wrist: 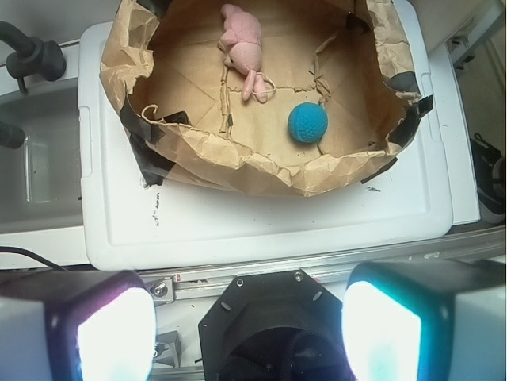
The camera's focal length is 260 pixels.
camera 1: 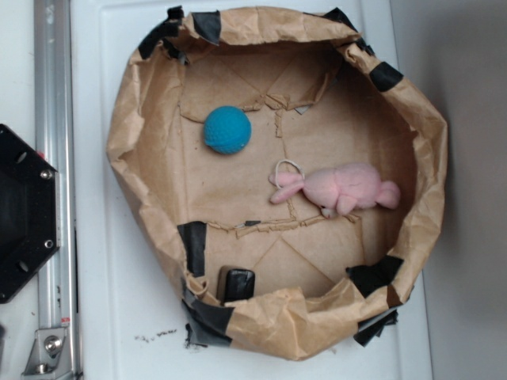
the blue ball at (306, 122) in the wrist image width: 4.0 centimetres
